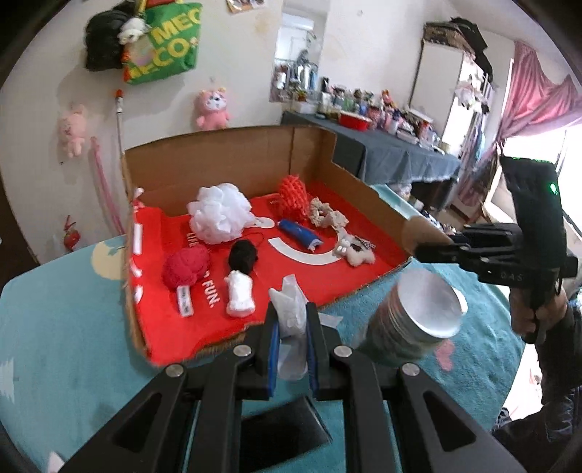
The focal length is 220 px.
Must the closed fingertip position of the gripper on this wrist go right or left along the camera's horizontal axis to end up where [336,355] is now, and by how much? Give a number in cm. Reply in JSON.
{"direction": "right", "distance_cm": 1.7}

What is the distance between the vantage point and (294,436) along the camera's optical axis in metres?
0.11

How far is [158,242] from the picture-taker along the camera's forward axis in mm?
270

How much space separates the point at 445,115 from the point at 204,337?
2063 mm

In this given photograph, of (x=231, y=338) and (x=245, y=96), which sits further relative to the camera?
(x=245, y=96)

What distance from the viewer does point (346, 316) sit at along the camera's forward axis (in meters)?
0.26

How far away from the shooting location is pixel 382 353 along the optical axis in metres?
0.14

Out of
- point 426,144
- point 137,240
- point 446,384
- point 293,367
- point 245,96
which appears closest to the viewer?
point 293,367

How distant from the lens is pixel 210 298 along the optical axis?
0.25 metres

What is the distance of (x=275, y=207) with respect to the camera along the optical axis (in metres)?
0.40

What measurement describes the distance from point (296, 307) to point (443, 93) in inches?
82.16

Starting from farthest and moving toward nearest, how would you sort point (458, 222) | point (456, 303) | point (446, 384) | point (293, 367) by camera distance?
point (458, 222), point (446, 384), point (456, 303), point (293, 367)

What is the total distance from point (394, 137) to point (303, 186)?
42.57 inches

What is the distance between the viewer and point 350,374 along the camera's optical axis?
0.216 ft

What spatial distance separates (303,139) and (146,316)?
373 millimetres

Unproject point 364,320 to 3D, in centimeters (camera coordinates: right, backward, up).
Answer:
(9.0, -25.5, -8.3)

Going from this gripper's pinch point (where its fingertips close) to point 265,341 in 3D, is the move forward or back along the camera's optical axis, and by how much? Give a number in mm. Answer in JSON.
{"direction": "back", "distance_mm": 45}

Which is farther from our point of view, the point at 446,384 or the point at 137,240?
the point at 137,240

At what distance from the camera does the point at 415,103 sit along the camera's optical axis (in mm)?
1419

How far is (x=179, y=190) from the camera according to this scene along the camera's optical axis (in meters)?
0.32

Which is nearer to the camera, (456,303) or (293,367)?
(293,367)

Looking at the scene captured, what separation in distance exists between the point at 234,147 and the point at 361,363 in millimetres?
350

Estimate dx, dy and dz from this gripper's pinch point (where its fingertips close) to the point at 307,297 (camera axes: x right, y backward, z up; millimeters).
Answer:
(20, -136, -19)

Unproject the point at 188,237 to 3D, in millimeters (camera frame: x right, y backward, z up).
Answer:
(-158, -317, 24)

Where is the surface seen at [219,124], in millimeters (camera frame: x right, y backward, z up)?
(-365, -964, 655)

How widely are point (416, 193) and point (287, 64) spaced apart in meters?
1.40

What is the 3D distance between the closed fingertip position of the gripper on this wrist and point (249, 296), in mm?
119
